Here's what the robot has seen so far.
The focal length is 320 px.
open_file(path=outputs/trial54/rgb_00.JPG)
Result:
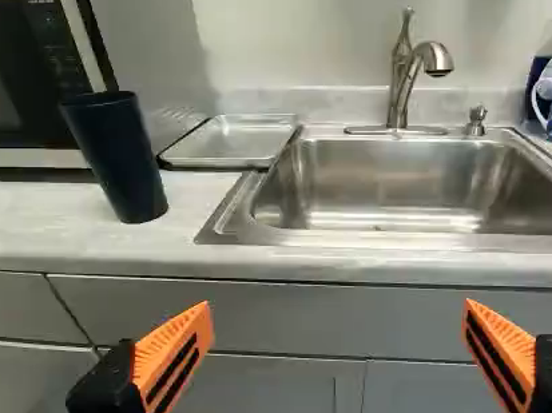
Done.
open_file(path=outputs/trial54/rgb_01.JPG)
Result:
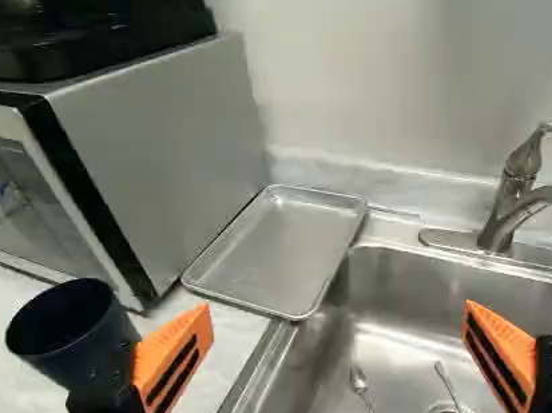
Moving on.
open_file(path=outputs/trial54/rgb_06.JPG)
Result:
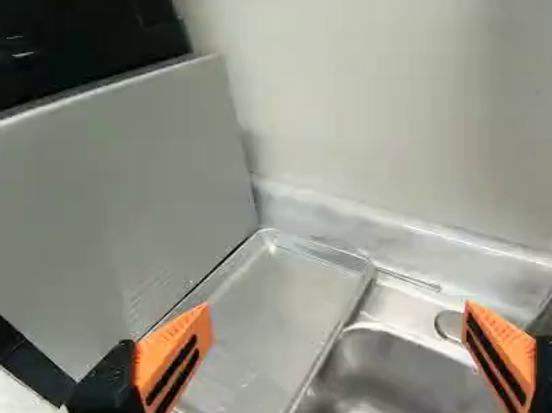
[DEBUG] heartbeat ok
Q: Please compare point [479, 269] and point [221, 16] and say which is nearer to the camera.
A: That would be point [479, 269].
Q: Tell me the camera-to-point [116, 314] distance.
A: About 41.9 centimetres from the camera.
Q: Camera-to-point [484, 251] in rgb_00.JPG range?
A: About 37.6 centimetres from the camera.
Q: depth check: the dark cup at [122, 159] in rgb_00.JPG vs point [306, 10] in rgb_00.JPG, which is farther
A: Point [306, 10] in rgb_00.JPG is the farther one.
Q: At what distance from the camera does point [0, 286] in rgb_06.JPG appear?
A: Roughly 31.5 centimetres from the viewpoint.
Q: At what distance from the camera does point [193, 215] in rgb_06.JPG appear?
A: The depth is 48.5 centimetres.
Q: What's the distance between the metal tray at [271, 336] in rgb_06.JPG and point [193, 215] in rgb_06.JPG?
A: approx 20.6 centimetres
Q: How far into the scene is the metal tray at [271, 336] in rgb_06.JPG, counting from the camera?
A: The depth is 45.8 centimetres.
